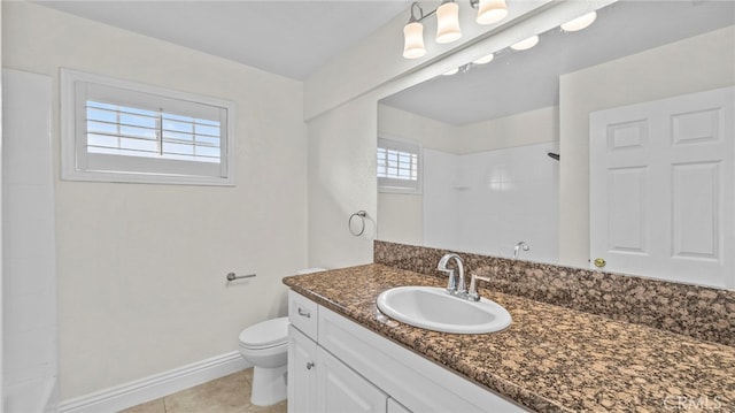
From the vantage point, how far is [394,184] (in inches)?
72.7

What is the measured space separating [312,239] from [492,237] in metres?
1.59

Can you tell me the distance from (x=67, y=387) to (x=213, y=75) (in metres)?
2.07

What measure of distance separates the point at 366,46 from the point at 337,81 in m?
0.35

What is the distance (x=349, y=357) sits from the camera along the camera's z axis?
1.10 meters

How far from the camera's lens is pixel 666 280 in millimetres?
905

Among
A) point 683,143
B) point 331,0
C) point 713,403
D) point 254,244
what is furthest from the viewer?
point 254,244

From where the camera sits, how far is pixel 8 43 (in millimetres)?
1558

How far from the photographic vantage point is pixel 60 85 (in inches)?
66.4

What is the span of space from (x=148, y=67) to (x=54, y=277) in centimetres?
133

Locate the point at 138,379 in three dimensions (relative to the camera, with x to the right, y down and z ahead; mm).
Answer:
(-1427, 1073, 1918)

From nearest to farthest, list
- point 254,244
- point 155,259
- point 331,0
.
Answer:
point 331,0 → point 155,259 → point 254,244

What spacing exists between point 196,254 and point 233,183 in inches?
21.8

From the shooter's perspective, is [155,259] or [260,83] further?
[260,83]

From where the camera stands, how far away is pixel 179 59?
206 cm

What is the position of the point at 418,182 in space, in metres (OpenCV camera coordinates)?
(0.28, -0.13, 1.71)

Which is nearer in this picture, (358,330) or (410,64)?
(358,330)

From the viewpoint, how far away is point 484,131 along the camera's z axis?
1.38 meters

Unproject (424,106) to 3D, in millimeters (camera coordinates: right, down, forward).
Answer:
(305, -536, 1653)

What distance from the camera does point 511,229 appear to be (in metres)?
1.29

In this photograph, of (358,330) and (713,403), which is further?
(358,330)

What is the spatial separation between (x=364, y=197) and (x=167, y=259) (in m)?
1.36

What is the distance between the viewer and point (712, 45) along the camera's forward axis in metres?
0.81
